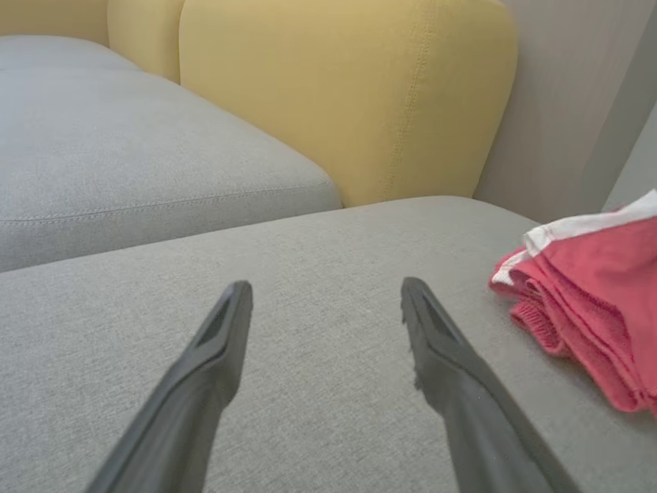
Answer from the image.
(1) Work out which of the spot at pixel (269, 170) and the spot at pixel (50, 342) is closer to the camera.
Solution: Between the spot at pixel (269, 170) and the spot at pixel (50, 342), the lens is nearest to the spot at pixel (50, 342).
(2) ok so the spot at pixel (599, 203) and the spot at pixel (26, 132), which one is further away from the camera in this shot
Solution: Between the spot at pixel (599, 203) and the spot at pixel (26, 132), the greater distance from the camera belongs to the spot at pixel (599, 203).
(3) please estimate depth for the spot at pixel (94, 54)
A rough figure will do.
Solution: The camera sees the spot at pixel (94, 54) at a depth of 167 centimetres.
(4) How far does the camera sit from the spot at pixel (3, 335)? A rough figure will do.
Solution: In this image, the depth of the spot at pixel (3, 335) is roughly 23 centimetres.
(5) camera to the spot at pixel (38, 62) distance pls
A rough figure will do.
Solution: Relative to the camera, the spot at pixel (38, 62) sits at a depth of 131 centimetres.
